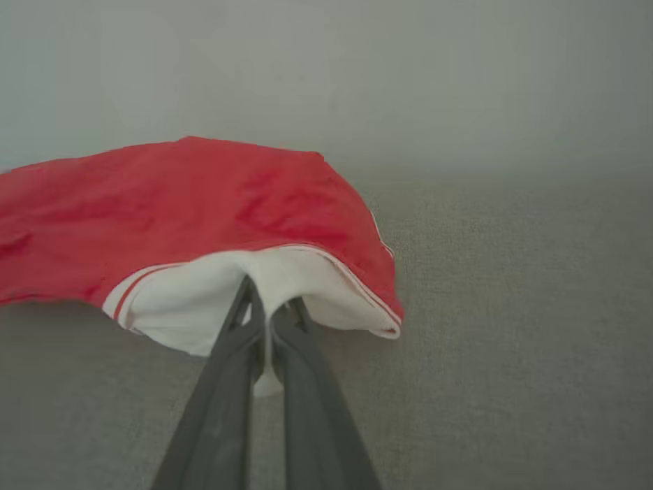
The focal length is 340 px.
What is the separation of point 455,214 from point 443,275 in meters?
0.062

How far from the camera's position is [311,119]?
0.398 meters

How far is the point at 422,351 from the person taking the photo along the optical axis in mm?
188

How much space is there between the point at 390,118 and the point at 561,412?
0.308m

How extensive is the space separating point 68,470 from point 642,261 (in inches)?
13.55

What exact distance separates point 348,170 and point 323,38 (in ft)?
0.515

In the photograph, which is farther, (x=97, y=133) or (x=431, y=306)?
(x=97, y=133)

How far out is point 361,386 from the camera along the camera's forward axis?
0.581ft

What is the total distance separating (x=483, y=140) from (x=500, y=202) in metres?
0.148

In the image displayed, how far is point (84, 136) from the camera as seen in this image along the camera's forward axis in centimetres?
46.7

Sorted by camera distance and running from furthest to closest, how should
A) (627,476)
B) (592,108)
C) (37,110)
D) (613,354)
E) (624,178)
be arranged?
(37,110) → (624,178) → (592,108) → (613,354) → (627,476)

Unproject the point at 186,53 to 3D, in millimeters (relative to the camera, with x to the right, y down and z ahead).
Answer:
(-154, -213, 358)

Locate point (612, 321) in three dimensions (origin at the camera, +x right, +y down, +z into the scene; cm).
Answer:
(15.0, 4.1, 19.6)

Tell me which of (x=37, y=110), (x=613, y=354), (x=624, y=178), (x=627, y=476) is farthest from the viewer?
(x=37, y=110)

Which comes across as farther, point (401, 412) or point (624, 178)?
point (624, 178)

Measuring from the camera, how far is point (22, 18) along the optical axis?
346 millimetres

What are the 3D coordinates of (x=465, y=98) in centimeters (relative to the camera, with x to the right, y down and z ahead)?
(13.7, -14.6, 35.9)

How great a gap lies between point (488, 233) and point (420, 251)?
0.163 ft

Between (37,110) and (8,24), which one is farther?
(37,110)

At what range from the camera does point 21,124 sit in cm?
46.8

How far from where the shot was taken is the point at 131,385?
0.590 feet

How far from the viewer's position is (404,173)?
1.430 feet

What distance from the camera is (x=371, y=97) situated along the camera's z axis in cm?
37.0
